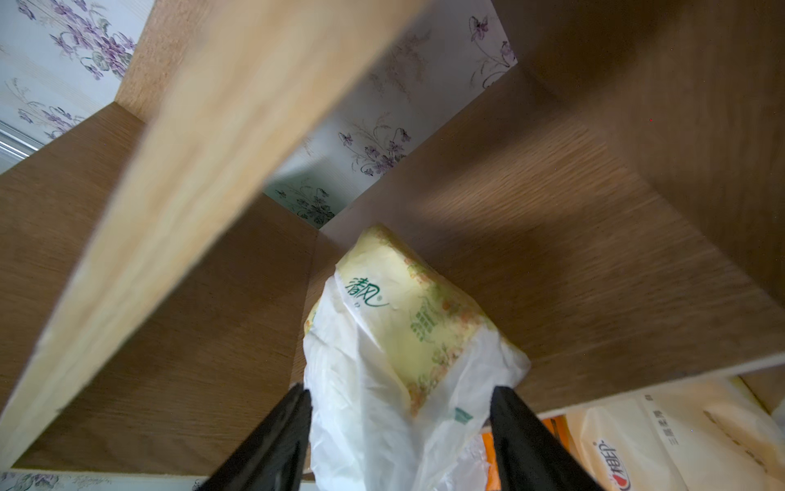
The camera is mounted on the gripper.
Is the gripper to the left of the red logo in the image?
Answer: yes
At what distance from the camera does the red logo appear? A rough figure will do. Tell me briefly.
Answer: The scene depth at the red logo is 7 inches.
